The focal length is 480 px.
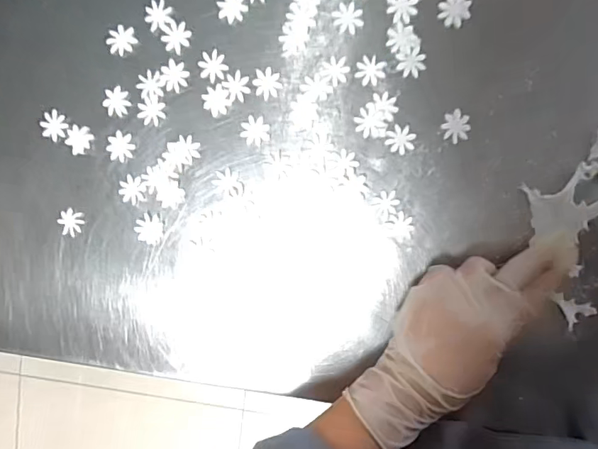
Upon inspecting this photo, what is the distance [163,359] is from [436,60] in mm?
308

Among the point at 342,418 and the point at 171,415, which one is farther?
the point at 171,415

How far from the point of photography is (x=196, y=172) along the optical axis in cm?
37.0

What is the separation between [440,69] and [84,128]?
0.878 feet

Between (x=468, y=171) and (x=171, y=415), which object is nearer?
(x=468, y=171)

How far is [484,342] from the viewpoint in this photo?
0.291 meters

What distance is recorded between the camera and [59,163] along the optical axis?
38.1 centimetres

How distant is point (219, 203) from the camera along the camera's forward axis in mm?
369

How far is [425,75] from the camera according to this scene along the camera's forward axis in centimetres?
34.8

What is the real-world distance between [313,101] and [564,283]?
0.227 meters

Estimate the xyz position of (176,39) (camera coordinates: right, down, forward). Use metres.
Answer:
(-0.088, -0.133, 0.369)

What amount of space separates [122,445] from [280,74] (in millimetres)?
1478

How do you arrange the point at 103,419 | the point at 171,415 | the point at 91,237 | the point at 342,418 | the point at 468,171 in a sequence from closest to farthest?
the point at 342,418 < the point at 468,171 < the point at 91,237 < the point at 103,419 < the point at 171,415

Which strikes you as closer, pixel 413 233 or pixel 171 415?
pixel 413 233

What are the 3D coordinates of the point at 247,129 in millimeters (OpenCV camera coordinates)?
(-38, -69, 364)

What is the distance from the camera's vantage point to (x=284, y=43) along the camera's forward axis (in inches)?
14.14

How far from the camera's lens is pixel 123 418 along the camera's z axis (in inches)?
58.44

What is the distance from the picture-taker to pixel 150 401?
5.039 ft

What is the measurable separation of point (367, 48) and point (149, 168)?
183mm

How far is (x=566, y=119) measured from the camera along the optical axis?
588mm

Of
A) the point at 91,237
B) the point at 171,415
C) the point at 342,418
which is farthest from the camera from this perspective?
the point at 171,415

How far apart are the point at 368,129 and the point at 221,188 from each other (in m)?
0.118

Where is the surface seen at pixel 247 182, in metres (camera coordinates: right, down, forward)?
(-0.038, -0.030, 0.367)
